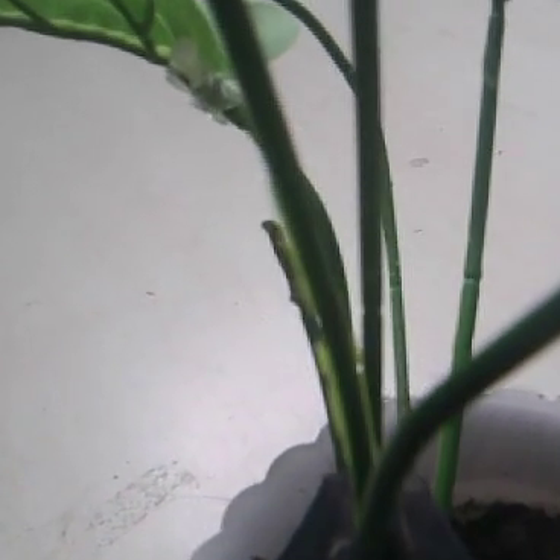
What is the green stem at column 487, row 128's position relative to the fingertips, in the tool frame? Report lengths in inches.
2.2 inches right, 1.5 inches up and 10.2 inches forward in the gripper frame.
